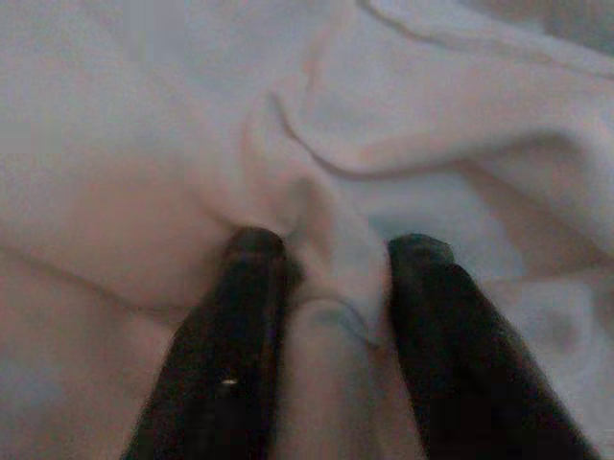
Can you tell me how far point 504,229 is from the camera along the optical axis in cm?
8.7

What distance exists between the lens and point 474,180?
3.34 inches

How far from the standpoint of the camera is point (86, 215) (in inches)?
3.30

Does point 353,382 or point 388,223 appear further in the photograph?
point 388,223

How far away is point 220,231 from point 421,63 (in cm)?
6.1

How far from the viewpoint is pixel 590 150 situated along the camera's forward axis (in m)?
0.066

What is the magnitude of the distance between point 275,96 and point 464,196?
49mm

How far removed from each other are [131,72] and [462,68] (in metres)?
0.077

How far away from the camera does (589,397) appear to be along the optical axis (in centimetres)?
7.8

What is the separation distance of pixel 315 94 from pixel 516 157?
4.5 centimetres

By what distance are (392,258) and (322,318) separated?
23 mm

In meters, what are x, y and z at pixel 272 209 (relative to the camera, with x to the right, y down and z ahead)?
(-0.009, -0.005, 0.089)

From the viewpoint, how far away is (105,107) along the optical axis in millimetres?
85

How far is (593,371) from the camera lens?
0.079 meters

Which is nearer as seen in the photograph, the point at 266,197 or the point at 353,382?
the point at 353,382

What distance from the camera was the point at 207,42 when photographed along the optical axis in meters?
0.099

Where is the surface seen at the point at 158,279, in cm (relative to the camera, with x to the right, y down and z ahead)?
(-3.6, 1.2, 9.0)

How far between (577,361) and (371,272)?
4.7 cm

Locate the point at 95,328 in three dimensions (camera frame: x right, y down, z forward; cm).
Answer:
(-5.2, 2.3, 9.1)

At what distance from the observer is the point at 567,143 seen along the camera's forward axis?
67 millimetres
